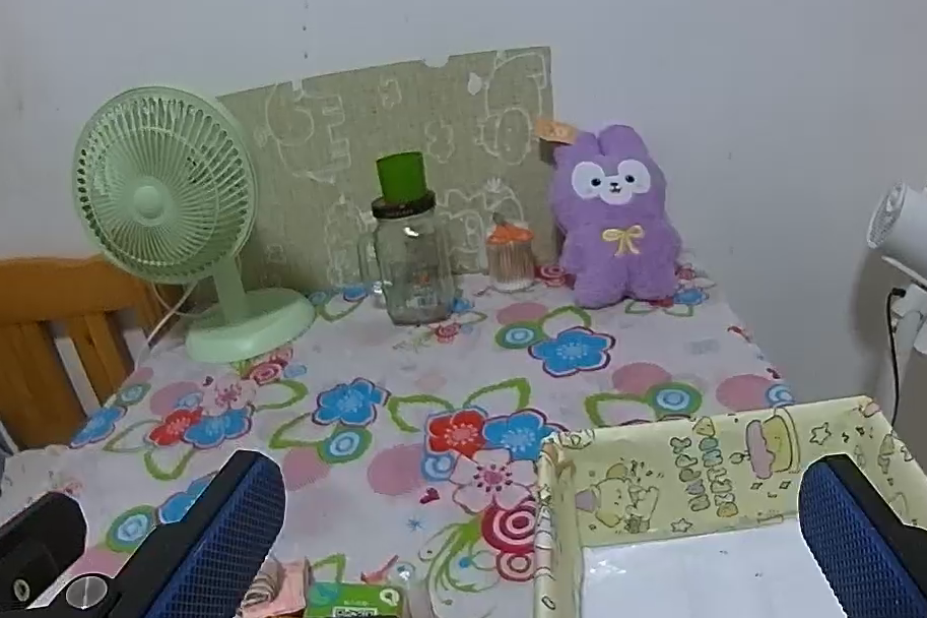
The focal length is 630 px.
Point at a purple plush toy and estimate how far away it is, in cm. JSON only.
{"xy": [608, 186], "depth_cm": 69.4}
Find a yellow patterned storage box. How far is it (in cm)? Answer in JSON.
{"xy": [727, 471], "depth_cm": 33.3}
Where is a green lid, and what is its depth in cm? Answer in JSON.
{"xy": [400, 173], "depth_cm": 64.2}
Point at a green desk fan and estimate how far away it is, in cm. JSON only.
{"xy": [163, 182], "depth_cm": 52.3}
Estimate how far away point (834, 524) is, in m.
0.093
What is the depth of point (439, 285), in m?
0.690
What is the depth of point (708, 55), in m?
0.738
